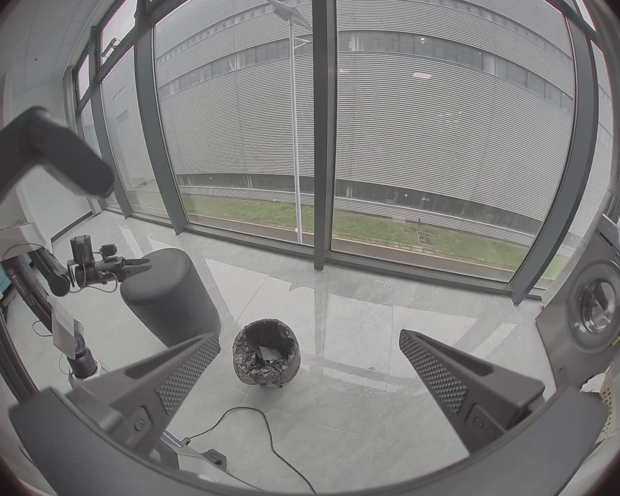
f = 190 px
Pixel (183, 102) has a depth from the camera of 94 cm.
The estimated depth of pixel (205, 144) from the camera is 109 cm.
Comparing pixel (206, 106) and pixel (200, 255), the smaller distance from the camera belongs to pixel (206, 106).
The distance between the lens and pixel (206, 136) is 106 cm.
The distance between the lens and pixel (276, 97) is 80 cm.
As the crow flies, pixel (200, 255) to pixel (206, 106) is 111 cm.
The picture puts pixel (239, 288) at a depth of 113 cm.
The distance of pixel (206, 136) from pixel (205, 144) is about 6 cm.
